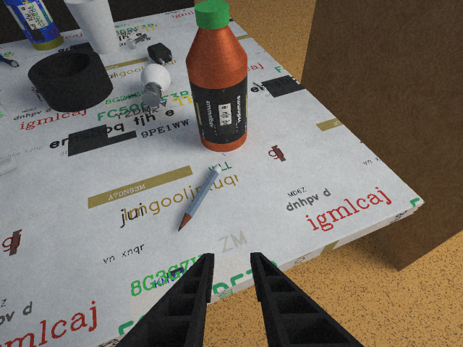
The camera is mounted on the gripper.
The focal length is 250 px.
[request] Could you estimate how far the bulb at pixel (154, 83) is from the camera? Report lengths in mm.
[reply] 360 millimetres
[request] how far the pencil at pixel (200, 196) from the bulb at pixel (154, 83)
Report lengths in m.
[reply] 0.197 metres
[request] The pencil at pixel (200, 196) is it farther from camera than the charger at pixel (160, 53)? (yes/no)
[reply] No
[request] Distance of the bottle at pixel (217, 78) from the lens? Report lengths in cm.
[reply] 23.7 centimetres
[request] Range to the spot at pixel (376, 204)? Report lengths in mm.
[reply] 260 millimetres
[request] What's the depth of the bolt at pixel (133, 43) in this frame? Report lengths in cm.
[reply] 48.9 centimetres
